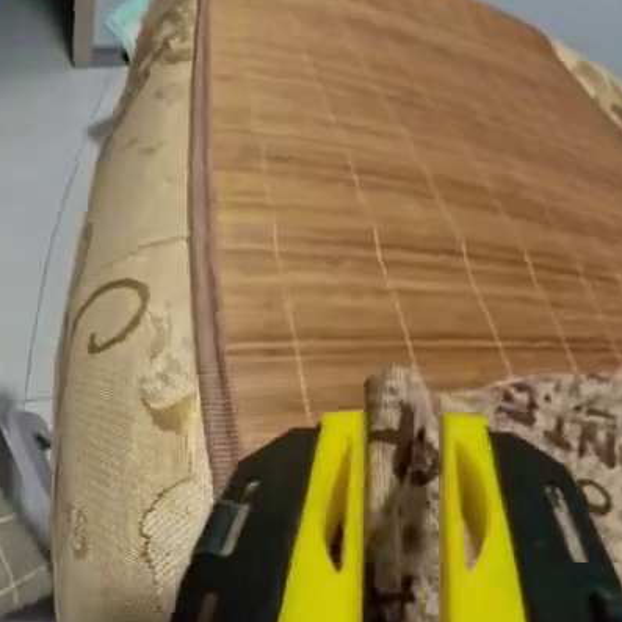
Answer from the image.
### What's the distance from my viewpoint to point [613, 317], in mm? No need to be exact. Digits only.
414

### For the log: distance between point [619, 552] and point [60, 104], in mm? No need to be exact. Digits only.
2039

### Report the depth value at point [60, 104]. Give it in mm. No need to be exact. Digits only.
1540

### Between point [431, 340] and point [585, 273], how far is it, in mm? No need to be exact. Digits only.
260

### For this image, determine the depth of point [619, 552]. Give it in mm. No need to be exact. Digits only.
220

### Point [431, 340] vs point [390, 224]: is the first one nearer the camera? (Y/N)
Y.

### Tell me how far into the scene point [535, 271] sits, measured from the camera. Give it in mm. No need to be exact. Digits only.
409

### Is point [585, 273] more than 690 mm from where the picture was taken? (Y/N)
N.

